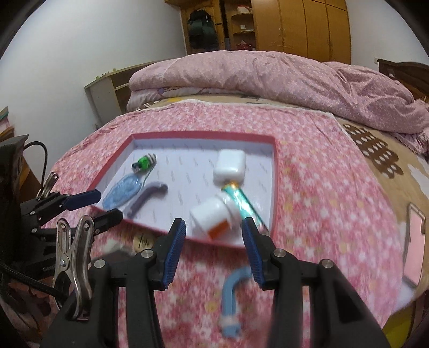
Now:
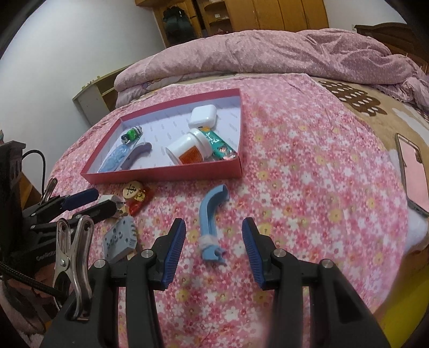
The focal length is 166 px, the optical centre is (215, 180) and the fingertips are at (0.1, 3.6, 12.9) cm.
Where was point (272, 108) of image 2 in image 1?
[306, 170]
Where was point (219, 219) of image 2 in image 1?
[239, 294]
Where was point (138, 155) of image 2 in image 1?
[151, 194]
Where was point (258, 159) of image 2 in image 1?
[285, 235]
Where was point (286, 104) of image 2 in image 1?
[317, 162]
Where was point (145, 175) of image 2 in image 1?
[160, 233]
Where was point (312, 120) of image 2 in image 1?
[340, 189]
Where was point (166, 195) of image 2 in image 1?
[184, 257]
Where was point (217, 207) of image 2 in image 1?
[239, 284]
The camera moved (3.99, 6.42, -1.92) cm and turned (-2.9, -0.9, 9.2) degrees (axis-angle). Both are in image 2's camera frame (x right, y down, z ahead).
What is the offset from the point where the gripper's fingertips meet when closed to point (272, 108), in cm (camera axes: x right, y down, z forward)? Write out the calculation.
Same point in image 1: (306, 170)
Lens distortion: too large to triangulate
Depth by eye ≈ 22.3 cm
Right of the camera ≈ 8.7 cm
Down from the camera ≈ -10.9 cm
Offset = (right, down, depth) - fingertips = (8.7, -10.9, 22.3) - (0.1, 3.6, 12.9) = (8.6, -14.5, 9.4) cm
Would closing now pinch that exact spot? no
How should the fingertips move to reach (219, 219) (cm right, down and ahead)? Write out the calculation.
Same point in image 1: (239, 294)
Lens distortion: too large to triangulate
Depth by eye ≈ 15.8 cm
Right of the camera = (x - centre x) × depth / focal length = (219 - 215) × 15.8 / 166 = 0.4 cm
Down from the camera = (y - centre y) × depth / focal length = (219 - 180) × 15.8 / 166 = 3.7 cm
Offset = (right, down, depth) - fingertips = (0.4, 3.7, 15.8) - (0.1, 3.6, 12.9) = (0.3, 0.1, 2.9) cm
Would closing now pinch that exact spot? no
